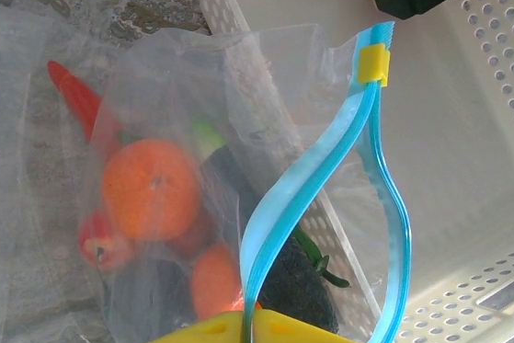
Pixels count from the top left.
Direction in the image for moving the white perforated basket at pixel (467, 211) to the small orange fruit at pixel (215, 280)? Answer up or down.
down
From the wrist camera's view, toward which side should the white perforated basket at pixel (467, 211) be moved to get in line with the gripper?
left
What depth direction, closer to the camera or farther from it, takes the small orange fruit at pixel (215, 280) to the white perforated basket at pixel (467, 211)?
farther
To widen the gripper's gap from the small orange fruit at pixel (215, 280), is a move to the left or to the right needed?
right
